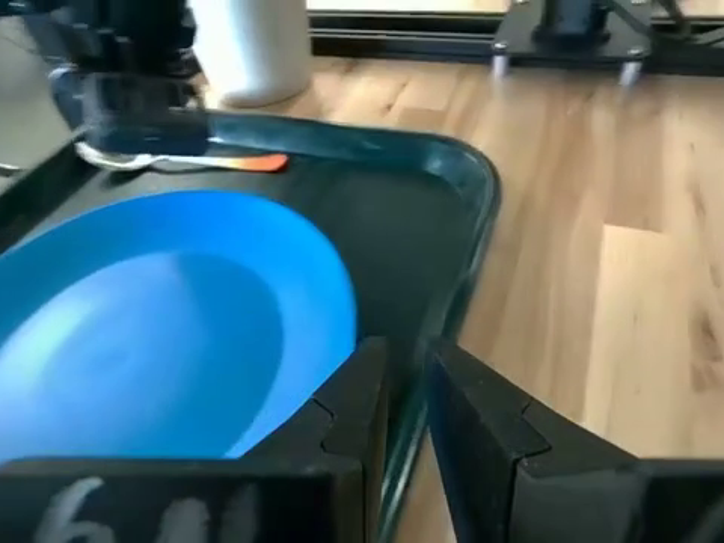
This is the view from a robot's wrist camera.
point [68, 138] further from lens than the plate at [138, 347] yep
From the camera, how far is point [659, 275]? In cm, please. 26.7 cm
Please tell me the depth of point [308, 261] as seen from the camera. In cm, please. 28.3 cm
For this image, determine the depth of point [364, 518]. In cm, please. 6.0 cm
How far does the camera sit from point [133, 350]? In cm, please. 27.0 cm
